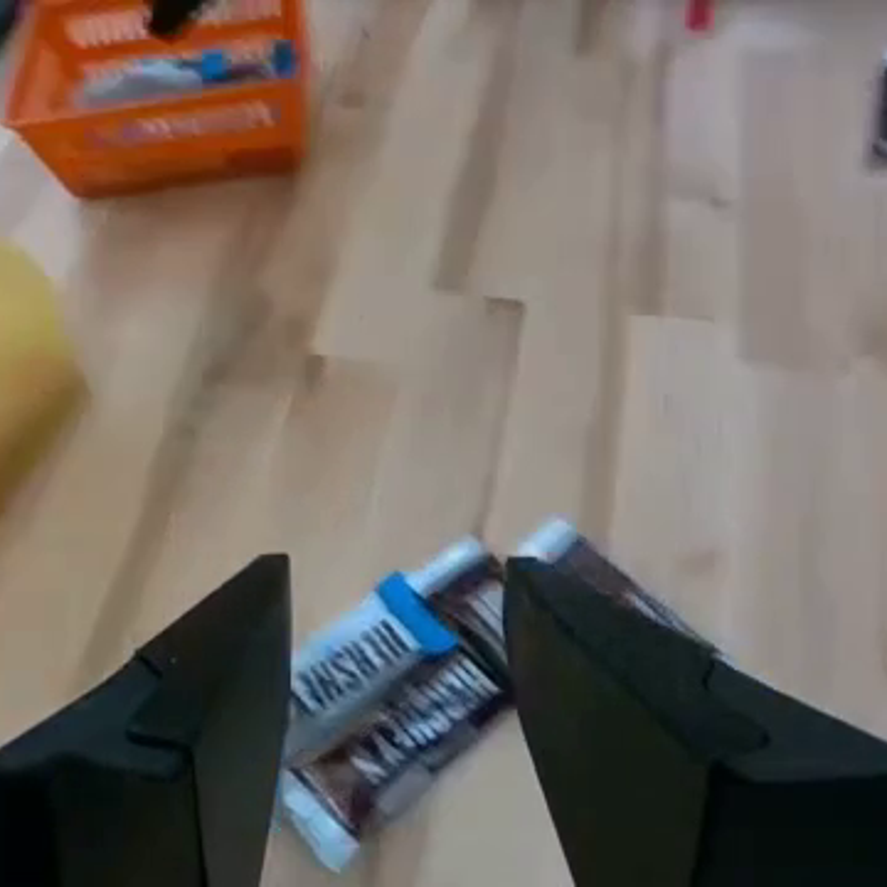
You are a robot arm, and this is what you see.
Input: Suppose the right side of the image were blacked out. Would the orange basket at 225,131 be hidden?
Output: No
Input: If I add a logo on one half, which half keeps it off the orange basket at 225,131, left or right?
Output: Right
